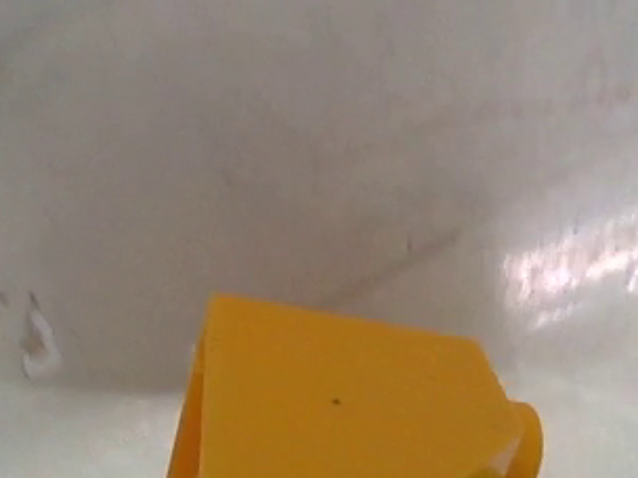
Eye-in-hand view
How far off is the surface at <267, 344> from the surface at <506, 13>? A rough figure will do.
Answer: 2 inches
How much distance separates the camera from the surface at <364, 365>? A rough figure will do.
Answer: 3 inches
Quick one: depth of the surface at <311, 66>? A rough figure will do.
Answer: 4 inches
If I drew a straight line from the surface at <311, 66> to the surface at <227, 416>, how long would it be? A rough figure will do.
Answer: 2 inches
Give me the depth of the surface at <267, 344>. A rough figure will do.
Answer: 3 inches
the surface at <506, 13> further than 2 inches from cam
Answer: yes
